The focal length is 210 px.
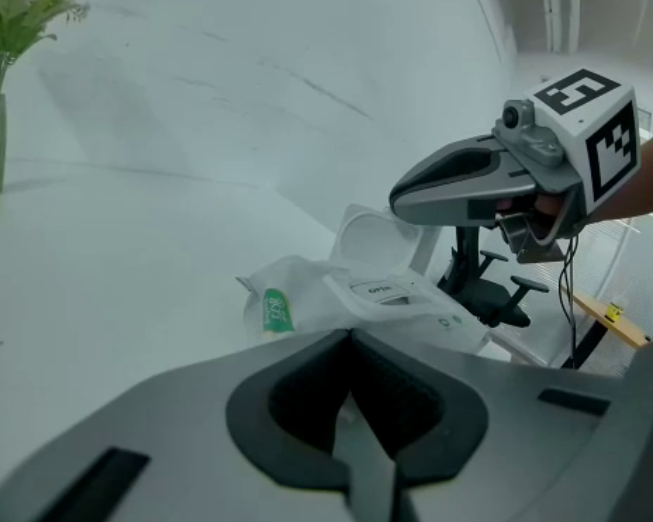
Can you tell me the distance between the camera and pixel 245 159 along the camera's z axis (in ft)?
1.67

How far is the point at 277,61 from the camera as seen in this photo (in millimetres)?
403

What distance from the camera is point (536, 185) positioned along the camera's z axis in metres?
0.09

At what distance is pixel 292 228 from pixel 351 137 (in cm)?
48.5

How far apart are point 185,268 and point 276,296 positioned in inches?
5.17

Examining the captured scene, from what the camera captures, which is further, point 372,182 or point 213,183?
point 372,182

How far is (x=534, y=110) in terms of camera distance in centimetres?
9.1

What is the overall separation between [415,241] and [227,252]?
0.722ft

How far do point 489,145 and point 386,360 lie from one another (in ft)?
0.62

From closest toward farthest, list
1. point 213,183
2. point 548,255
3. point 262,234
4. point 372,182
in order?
point 548,255, point 262,234, point 213,183, point 372,182

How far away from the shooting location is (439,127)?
36.84 inches

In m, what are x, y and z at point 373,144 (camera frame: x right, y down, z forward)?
(0.181, -0.461, 0.742)

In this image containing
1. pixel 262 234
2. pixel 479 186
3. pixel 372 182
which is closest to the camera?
pixel 479 186

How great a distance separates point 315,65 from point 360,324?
0.68 metres

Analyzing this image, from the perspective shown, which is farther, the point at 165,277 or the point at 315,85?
the point at 315,85

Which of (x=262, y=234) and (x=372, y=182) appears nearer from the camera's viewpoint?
(x=262, y=234)

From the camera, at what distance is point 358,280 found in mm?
158

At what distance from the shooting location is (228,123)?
0.43 meters

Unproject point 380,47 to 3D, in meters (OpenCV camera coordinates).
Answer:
(0.173, -0.754, 0.510)

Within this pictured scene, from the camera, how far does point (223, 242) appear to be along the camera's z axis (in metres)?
0.28

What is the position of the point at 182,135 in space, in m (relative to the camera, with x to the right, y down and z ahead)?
(-0.338, -0.271, 0.390)

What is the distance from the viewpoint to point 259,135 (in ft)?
1.63

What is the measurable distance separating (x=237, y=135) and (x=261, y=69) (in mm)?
181
